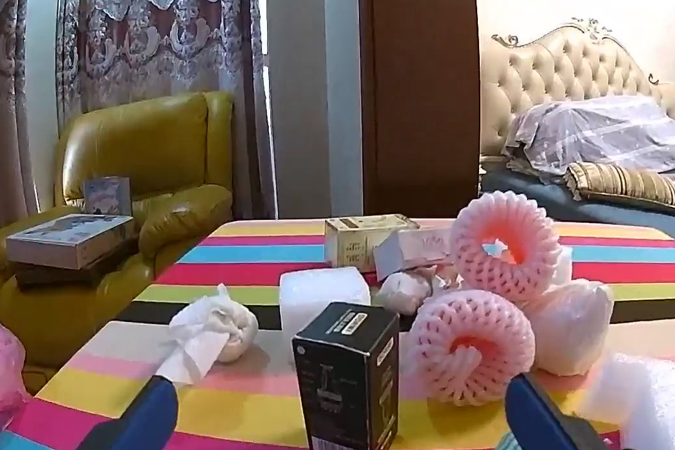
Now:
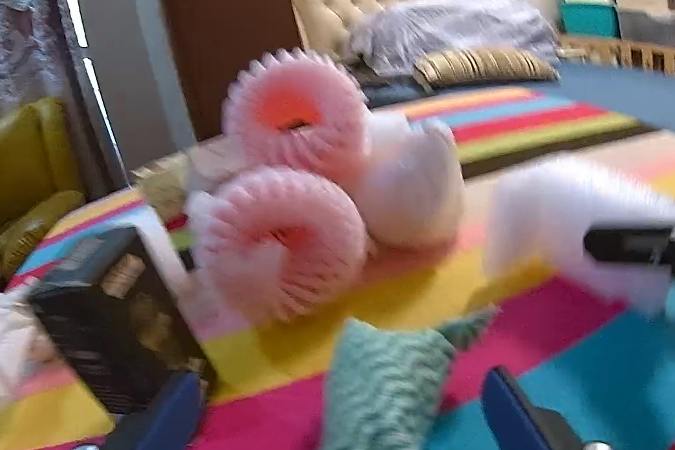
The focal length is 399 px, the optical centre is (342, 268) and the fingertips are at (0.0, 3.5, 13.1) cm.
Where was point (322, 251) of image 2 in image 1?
[502, 364]
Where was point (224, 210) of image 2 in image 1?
[446, 313]
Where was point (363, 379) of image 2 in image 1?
out of view
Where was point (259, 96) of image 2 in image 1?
[484, 224]
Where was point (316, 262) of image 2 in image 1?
[495, 370]
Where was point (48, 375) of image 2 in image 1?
[225, 376]
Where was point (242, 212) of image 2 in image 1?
[460, 320]
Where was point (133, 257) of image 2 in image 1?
[392, 338]
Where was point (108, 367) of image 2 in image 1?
[339, 408]
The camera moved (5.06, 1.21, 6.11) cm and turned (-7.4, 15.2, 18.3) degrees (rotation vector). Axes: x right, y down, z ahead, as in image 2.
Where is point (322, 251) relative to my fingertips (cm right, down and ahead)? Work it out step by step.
Match in image 1: (502, 364)
Lens distortion: too large to triangulate
Estimated depth: about 17.7 cm
Right of the camera = (x - centre x) * depth / focal length = (322 - 342) * 17.7 / 399 = -0.9 cm
Down from the camera = (y - centre y) * depth / focal length = (251 - 268) * 17.7 / 399 = -0.8 cm
Offset = (right, down, depth) - fingertips = (-0.9, -0.8, 17.7) - (0.0, 3.5, 13.1) = (-0.9, -4.3, 4.6) cm
Between the fingers? no
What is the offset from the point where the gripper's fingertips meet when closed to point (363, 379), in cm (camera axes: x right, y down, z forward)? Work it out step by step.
Match in image 1: out of view, so can't triangulate
Estimated depth: about 11.0 cm
Right of the camera = (x - centre x) * depth / focal length = (363 - 342) * 11.0 / 399 = 0.6 cm
Down from the camera = (y - centre y) * depth / focal length = (379 - 268) * 11.0 / 399 = 3.1 cm
Offset = (right, down, depth) - fingertips = (0.6, 3.1, 11.0) - (0.0, 3.5, 13.1) = (0.6, -0.4, -2.1) cm
Between the fingers? yes
